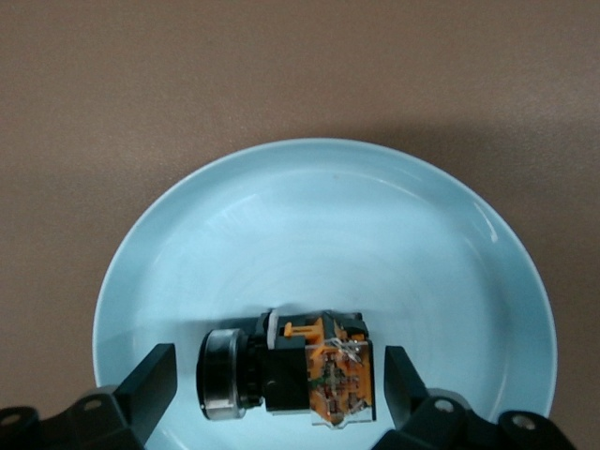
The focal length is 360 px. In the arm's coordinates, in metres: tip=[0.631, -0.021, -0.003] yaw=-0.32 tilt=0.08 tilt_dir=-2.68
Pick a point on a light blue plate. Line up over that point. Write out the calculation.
Light blue plate: pixel (327, 225)
Spot straight below the gripper: (280, 366)
Gap right in the image ≈ 0.022 m
Gap up in the image ≈ 0.065 m
Image right, in the arm's axes = (cos(yaw), sin(yaw)) = (cos(-0.32), sin(-0.32)) = (0.949, -0.315)
Image up, in the arm's axes = (-sin(yaw), cos(yaw)) = (0.315, 0.949)
Move = gap right × image right + gap up × image up = 0.022 × (0.949, -0.315) + 0.065 × (0.315, 0.949) = (0.041, 0.055) m
Target = tip + move = (0.631, -0.021) + (0.041, 0.055) = (0.672, 0.034) m
Distance to move = √(0.041² + 0.055²) = 0.069 m
Already lined up (within 0.02 m)? 0.069 ≥ 0.02, so no
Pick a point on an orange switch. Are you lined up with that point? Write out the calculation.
Orange switch: pixel (300, 376)
Spot straight below the gripper: (280, 366)
Gap right in the image ≈ 0.011 m
Gap up in the image ≈ 0.011 m (as if seen from straight overhead; perspective puts the point's pixel below the landing spot)
Image right, in the arm's axes = (cos(yaw), sin(yaw)) = (cos(-0.32), sin(-0.32)) = (0.949, -0.315)
Image up, in the arm's axes = (-sin(yaw), cos(yaw)) = (0.315, 0.949)
Move = gap right × image right + gap up × image up = 0.011 × (0.949, -0.315) + 0.011 × (0.315, 0.949) = (0.014, 0.007) m
Target = tip + move = (0.631, -0.021) + (0.014, 0.007) = (0.645, -0.014) m
Distance to move = √(0.014² + 0.007²) = 0.016 m
Lined up (within 0.02 m)? 0.016 < 0.02, so yes
